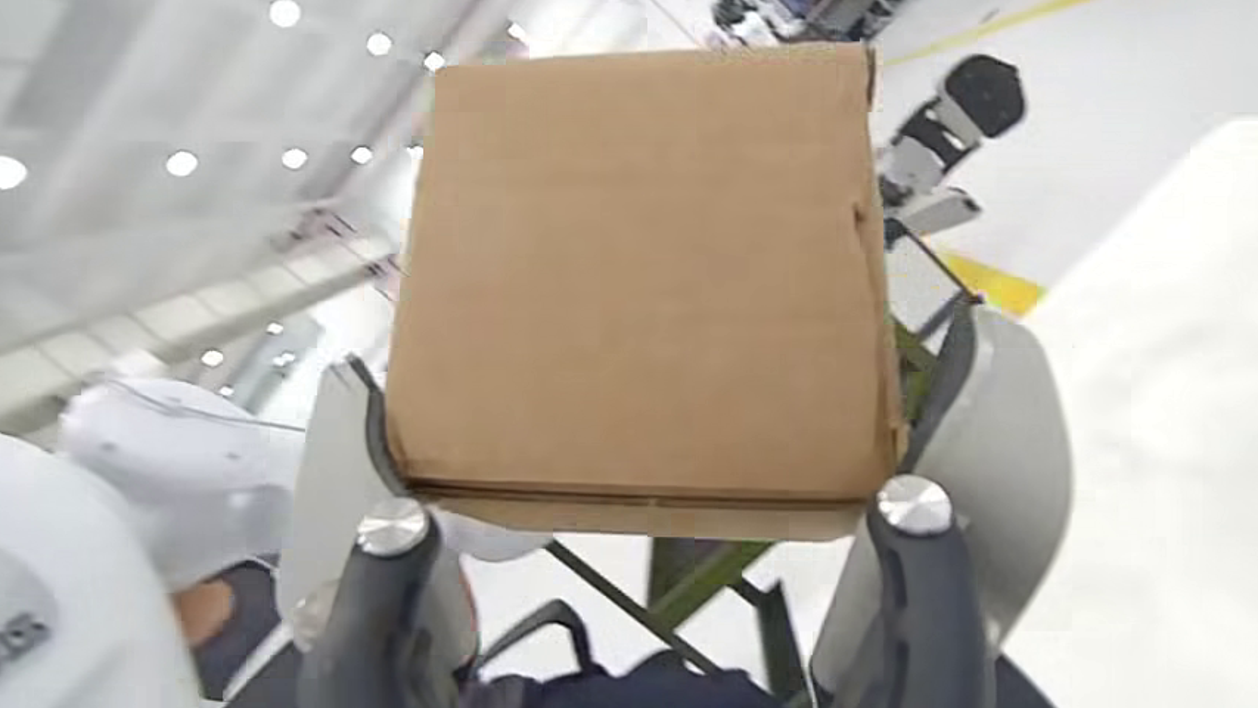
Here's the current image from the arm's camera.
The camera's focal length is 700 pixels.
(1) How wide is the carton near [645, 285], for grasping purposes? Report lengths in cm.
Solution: 7.8 centimetres
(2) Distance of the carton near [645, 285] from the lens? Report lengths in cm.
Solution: 11.1 centimetres
